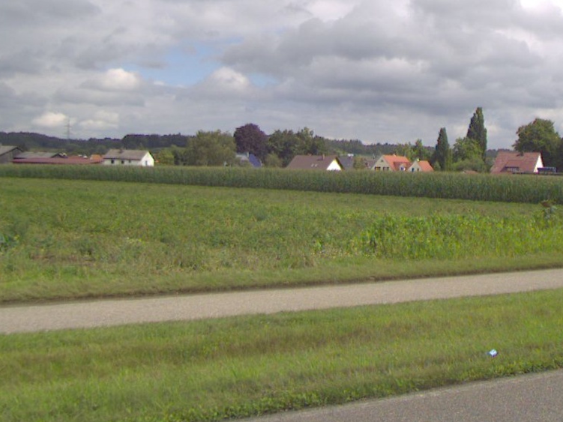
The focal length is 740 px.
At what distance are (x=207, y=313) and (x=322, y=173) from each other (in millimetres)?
69180

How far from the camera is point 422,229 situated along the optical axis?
16.8 meters

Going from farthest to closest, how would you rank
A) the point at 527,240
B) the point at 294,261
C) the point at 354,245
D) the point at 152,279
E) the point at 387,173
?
the point at 387,173 → the point at 527,240 → the point at 354,245 → the point at 294,261 → the point at 152,279

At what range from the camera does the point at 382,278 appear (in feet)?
41.7

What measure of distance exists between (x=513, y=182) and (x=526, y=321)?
192 ft

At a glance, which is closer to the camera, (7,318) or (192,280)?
(7,318)

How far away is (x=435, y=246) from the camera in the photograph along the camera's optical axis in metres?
16.1

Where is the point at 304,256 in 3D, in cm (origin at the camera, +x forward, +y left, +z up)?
(1424, -46, -85)

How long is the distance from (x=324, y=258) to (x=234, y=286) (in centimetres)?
343

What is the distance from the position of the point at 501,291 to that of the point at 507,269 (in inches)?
140

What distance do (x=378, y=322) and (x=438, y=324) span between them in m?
0.73

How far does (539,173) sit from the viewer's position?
6904 cm

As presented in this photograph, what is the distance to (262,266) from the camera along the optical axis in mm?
13032

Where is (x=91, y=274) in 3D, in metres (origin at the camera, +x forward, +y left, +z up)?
(11.75, 2.94, -0.95)

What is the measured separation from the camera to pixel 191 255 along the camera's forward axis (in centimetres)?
1334

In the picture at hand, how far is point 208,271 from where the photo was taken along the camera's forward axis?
40.4 ft

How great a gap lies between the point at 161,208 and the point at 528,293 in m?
23.7

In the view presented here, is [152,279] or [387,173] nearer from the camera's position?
[152,279]

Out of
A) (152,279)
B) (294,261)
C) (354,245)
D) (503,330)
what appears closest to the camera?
(503,330)

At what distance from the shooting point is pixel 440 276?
12920 millimetres

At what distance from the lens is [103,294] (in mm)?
10756

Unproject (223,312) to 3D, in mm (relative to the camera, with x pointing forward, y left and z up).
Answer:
(8873, 686, -1152)

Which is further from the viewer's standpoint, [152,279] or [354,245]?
[354,245]
